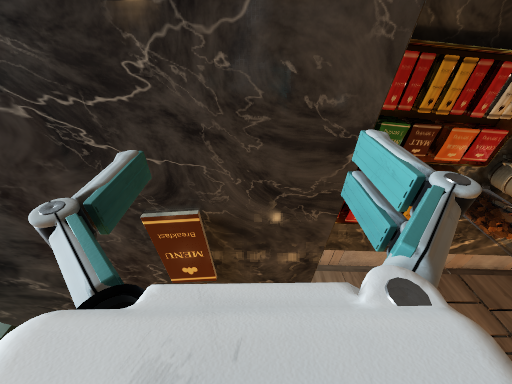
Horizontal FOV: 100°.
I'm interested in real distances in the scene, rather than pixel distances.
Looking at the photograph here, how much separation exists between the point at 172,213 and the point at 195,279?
0.532ft

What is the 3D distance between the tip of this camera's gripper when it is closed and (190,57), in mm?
151

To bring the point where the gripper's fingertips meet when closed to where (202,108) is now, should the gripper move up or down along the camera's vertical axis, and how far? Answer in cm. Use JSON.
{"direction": "up", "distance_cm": 7.5}

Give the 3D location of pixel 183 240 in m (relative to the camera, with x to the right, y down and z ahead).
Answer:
(-0.116, 0.078, 0.344)

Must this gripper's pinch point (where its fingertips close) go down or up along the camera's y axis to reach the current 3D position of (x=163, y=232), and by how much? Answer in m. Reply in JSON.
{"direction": "down", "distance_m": 0.079}

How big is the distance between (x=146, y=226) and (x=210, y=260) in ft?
0.395

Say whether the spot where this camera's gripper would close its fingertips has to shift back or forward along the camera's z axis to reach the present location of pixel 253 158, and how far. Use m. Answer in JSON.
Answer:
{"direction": "forward", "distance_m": 0.144}

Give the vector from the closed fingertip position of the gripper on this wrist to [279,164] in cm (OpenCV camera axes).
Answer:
(3.4, -1.9, 15.0)

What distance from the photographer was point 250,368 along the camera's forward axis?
3.0 cm

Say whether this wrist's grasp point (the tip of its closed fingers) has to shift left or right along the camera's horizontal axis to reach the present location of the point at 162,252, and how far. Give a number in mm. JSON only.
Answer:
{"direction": "left", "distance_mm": 153}

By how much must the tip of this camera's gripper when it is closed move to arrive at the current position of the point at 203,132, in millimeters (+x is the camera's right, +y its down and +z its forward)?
(-58, -53, 122)

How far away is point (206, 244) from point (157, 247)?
0.263ft

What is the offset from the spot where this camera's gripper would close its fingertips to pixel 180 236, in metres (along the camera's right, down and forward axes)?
(-0.115, 0.086, 0.209)

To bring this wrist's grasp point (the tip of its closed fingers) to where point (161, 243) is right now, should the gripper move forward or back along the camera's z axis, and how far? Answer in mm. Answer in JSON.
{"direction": "forward", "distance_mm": 217}

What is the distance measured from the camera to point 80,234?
7.1cm

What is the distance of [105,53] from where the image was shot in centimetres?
20.4

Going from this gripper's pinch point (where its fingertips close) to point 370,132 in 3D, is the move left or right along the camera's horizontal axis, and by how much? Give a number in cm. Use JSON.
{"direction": "right", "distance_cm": 6.3}

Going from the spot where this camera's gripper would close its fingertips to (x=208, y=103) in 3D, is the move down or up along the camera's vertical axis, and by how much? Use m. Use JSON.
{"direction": "up", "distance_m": 0.079}

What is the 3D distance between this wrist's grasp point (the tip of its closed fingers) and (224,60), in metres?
0.141

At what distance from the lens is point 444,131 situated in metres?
0.491
